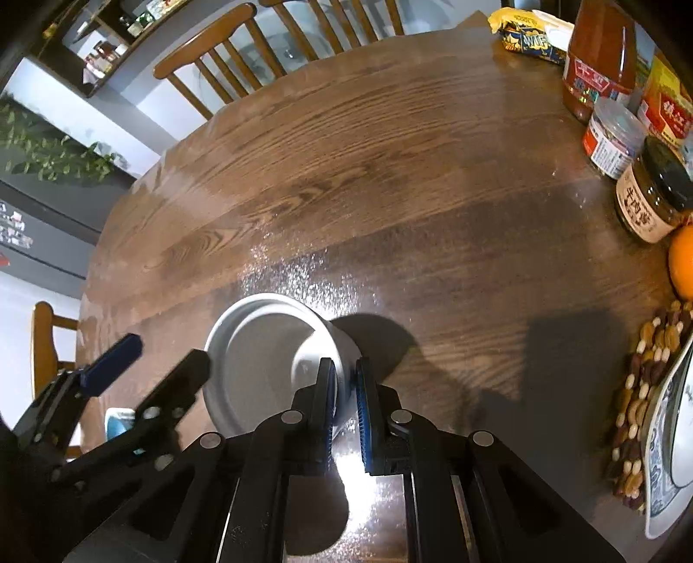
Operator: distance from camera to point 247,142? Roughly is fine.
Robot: It's roughly 27 centimeters from the lens.
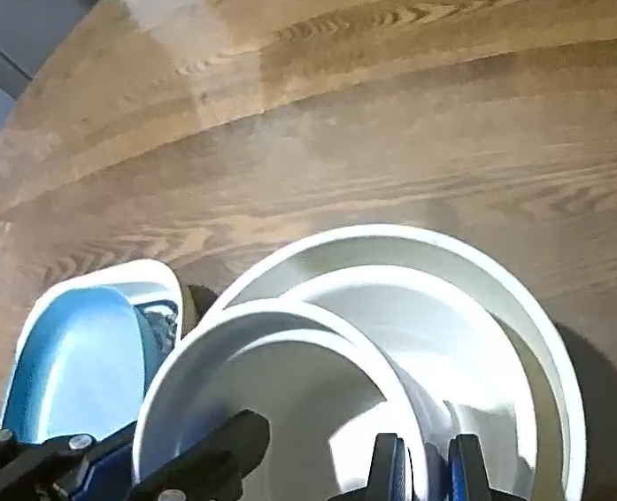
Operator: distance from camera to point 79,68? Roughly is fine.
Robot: It's roughly 53 centimeters from the lens.
